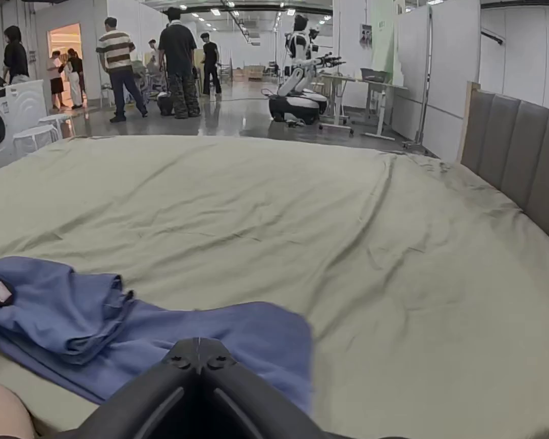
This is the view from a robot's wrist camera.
point (424, 153) range from camera (metres)	3.3
which farther the shirt @ (80, 319) or point (183, 71)	point (183, 71)
Euclidean distance point (424, 153) to the shirt @ (80, 319) (metres)	3.8
range to point (315, 177) (metres)	0.8
